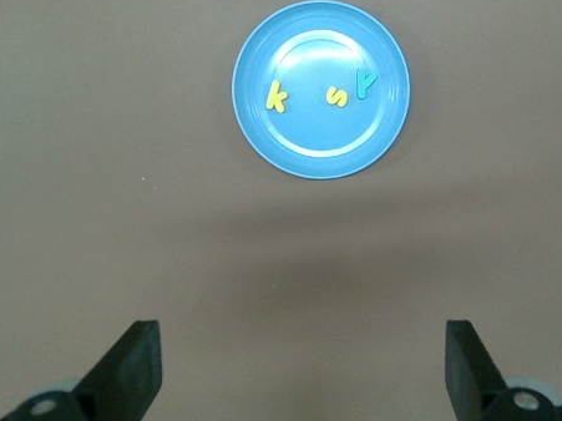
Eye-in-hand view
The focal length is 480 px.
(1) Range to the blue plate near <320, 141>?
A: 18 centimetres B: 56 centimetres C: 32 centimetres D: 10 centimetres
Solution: B: 56 centimetres
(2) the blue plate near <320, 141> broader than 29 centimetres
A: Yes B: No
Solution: B: No
